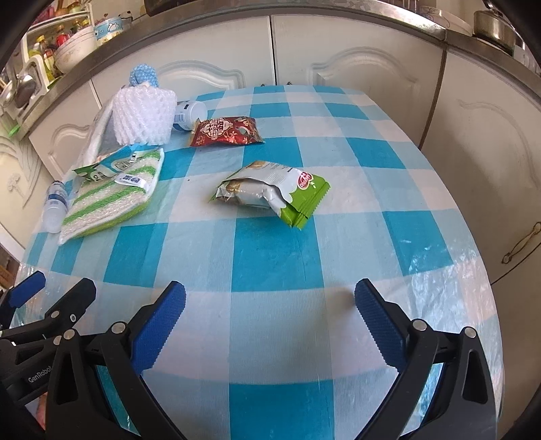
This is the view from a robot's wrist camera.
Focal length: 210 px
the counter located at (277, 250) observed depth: 5.3 inches
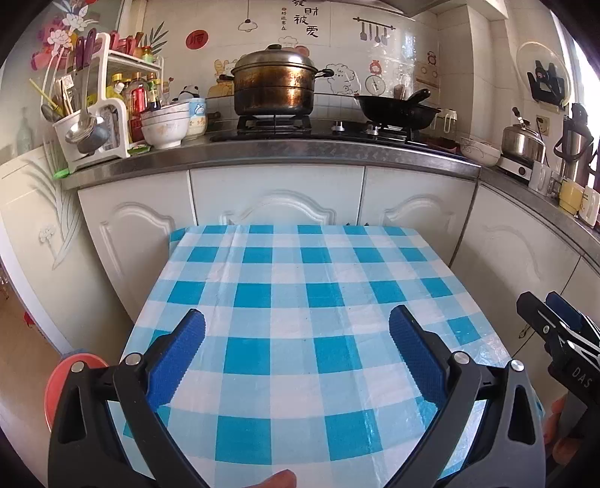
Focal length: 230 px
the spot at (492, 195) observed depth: 19.3 inches
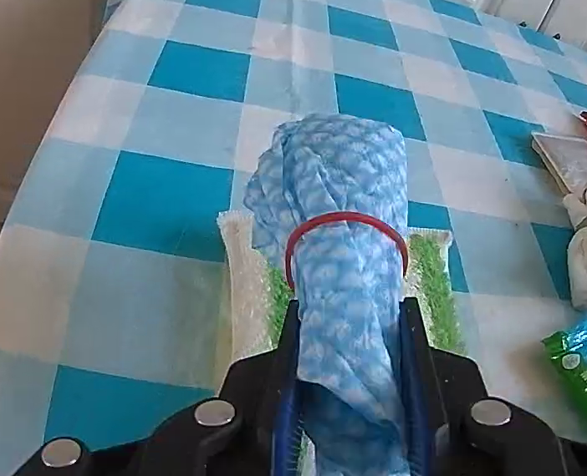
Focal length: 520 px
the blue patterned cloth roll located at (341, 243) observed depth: 4.4 inches
